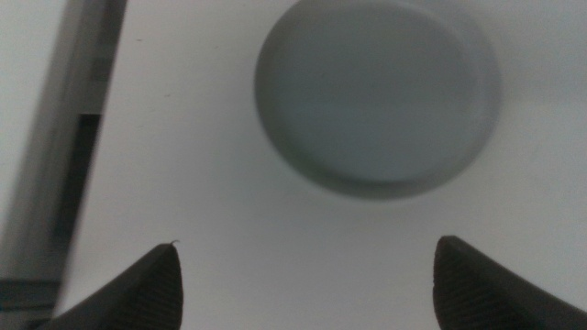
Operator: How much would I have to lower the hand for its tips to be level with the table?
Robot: approximately 17.9 centimetres
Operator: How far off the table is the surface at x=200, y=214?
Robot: approximately 0.0 centimetres
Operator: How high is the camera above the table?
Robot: approximately 30.2 centimetres
